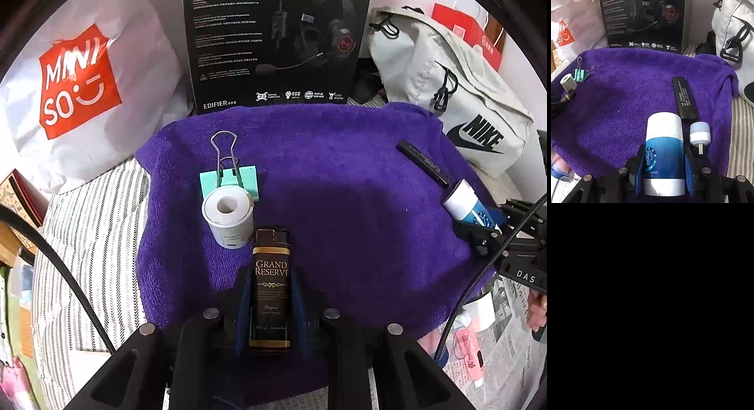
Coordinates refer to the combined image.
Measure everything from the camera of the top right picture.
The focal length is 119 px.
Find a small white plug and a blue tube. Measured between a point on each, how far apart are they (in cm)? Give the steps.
Small white plug: at (700, 134), depth: about 11.3 cm
Blue tube: at (664, 152), depth: about 9.0 cm
Offset in the image plane: about 3.7 cm
Depth offset = 11.3 - 9.0 = 2.3 cm
Distance = sqrt(offset in the image plane^2 + depth offset^2) = sqrt(3.7^2 + 2.3^2) = 4.4 cm
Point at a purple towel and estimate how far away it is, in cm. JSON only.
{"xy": [623, 102], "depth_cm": 16.2}
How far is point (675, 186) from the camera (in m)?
0.08
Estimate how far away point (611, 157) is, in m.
0.12
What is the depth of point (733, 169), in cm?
11.5
